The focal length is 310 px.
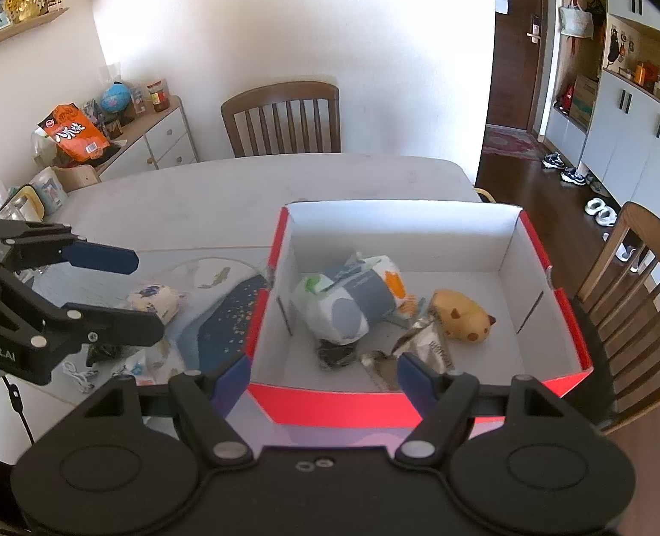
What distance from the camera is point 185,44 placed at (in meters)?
0.896

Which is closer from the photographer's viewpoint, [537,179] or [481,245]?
[481,245]

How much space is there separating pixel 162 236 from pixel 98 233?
7.59 inches

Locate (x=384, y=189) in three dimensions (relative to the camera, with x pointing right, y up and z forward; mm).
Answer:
(90, 130, 511)

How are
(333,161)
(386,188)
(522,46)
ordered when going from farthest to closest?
(522,46)
(333,161)
(386,188)

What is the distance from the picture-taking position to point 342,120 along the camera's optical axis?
1.125m

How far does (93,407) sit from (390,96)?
47.57 inches

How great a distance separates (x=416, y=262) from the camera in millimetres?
369

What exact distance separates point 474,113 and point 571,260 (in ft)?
3.012

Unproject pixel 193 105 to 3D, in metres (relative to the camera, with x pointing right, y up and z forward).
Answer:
(-0.548, 0.670, 1.097)

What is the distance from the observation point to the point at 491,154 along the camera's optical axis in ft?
6.624

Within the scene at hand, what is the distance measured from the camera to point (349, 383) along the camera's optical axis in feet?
0.951

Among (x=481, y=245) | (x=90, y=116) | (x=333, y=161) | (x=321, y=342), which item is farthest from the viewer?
(x=90, y=116)

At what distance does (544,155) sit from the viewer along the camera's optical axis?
200.7cm

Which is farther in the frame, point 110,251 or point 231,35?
point 231,35

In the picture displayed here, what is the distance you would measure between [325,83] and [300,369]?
1004 millimetres

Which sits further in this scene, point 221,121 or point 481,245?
point 221,121

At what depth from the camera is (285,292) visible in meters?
0.307

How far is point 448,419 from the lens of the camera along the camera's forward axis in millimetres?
64

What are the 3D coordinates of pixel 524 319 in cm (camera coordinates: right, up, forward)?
(20.5, -5.1, 28.9)

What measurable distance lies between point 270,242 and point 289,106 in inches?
32.99

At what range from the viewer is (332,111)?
1042 millimetres

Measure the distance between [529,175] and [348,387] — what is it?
2.199m
